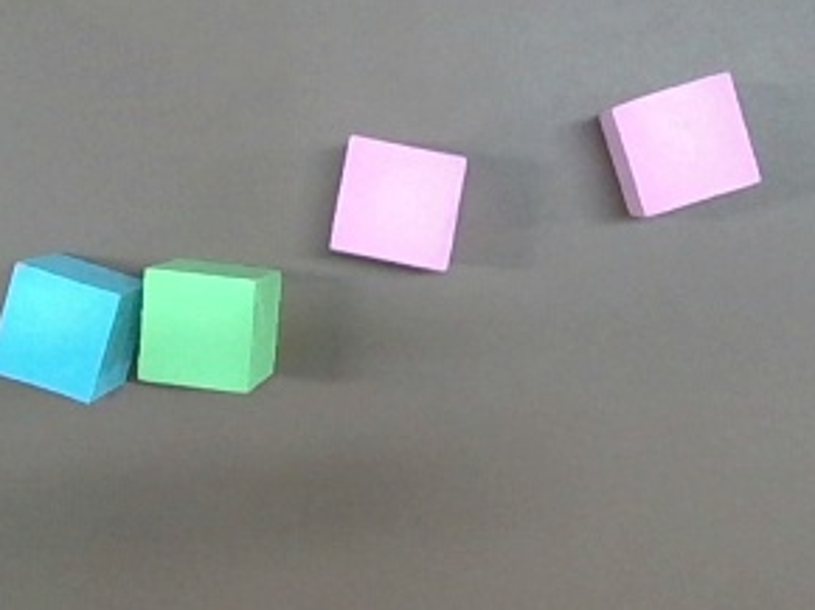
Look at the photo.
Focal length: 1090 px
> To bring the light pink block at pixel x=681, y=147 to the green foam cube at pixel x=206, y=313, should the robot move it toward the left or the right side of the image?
left
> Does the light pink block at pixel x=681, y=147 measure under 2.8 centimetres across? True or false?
False
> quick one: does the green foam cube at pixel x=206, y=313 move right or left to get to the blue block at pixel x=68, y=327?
left
